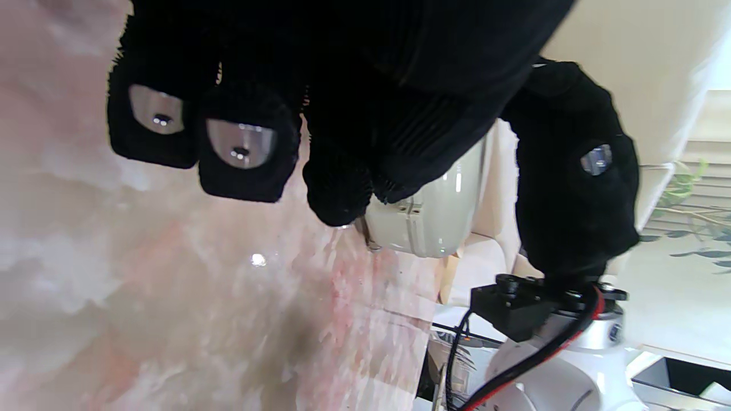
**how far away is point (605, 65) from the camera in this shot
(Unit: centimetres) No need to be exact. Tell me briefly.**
The depth of point (605, 65) is 47 centimetres.

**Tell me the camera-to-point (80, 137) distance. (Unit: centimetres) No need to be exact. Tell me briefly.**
Relative to the camera, point (80, 137) sits at a depth of 10 centimetres.

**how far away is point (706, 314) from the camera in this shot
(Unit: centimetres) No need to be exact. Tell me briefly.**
Point (706, 314) appears at a camera distance of 72 centimetres.

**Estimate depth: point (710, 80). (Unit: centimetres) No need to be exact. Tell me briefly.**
Looking through the camera, point (710, 80) is about 44 centimetres away.

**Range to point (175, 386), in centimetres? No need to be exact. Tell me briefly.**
In camera coordinates, point (175, 386) has a depth of 15 centimetres.

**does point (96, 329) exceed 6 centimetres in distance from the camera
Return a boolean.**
true

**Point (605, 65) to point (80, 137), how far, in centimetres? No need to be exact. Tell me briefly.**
The estimated distance from point (80, 137) to point (605, 65) is 62 centimetres.

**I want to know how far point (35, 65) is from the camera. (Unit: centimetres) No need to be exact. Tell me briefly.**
In this image, the depth of point (35, 65) is roughly 9 centimetres.

